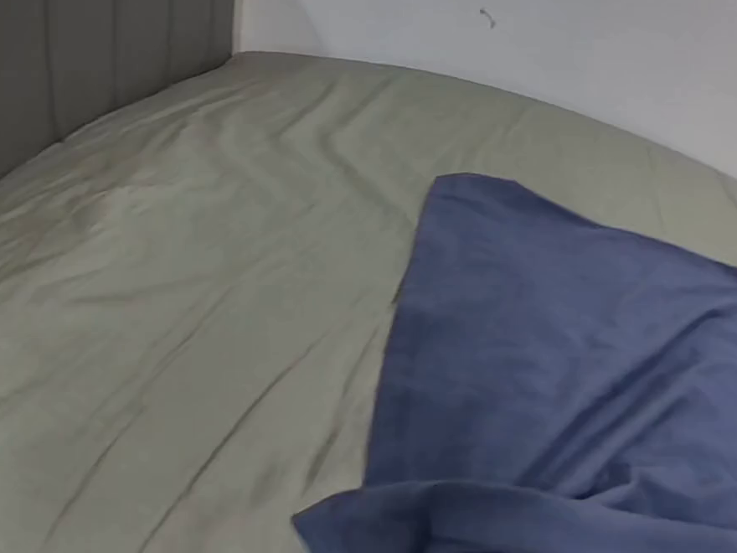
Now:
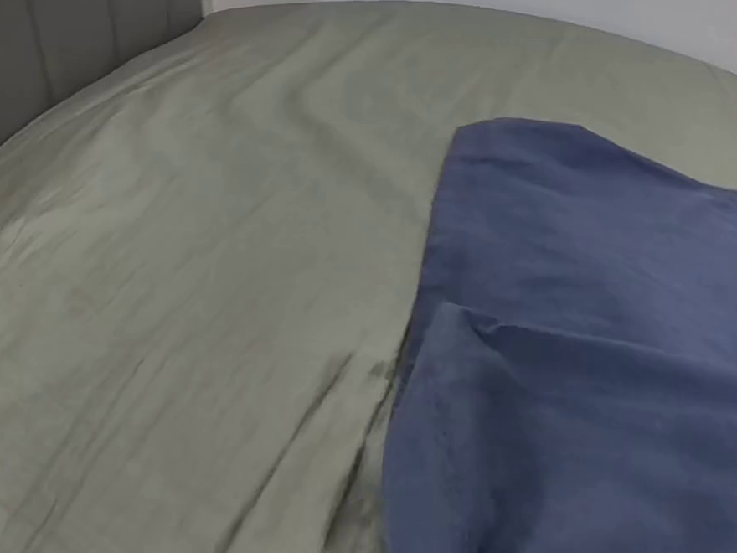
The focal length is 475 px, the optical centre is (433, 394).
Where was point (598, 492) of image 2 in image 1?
[496, 353]
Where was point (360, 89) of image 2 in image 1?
[371, 141]
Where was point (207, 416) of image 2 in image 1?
[291, 302]
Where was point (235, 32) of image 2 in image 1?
[266, 75]
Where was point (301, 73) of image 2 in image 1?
[327, 122]
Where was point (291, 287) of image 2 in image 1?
[336, 251]
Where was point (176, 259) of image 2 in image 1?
[261, 228]
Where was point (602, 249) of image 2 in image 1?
[517, 253]
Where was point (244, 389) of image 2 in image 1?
[312, 292]
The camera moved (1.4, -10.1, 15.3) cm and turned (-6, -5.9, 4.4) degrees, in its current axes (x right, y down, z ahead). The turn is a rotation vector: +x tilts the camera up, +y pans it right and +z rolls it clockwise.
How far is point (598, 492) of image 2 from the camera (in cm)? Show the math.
Match in image 1: (496, 353)
Lens distortion: too large to triangulate
Estimated depth ≈ 16.1 cm
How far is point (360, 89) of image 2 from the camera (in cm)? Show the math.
Match in image 1: (371, 141)
Lens distortion: too large to triangulate
Estimated depth ≈ 36.9 cm
